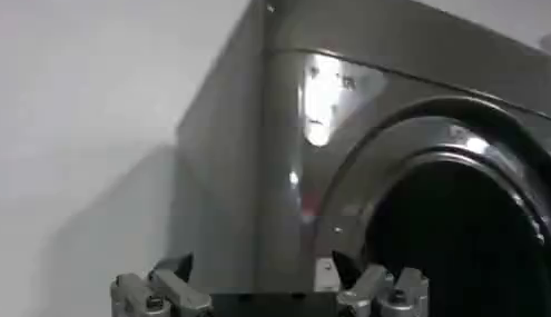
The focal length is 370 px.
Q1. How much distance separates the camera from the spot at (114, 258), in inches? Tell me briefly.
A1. Looks like 45.9 inches.

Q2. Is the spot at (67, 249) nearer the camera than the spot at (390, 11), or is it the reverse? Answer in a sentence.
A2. The nearer one is the spot at (390, 11).

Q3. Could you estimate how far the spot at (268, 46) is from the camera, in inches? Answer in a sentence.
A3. I'd estimate 20.8 inches.

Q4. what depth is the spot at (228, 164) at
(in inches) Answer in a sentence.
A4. I'd estimate 24.0 inches.

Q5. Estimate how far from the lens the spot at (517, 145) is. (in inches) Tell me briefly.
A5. 25.7 inches or so.

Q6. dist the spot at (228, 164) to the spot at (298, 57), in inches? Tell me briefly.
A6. 8.1 inches

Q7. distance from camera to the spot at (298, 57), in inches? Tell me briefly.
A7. Around 20.3 inches.

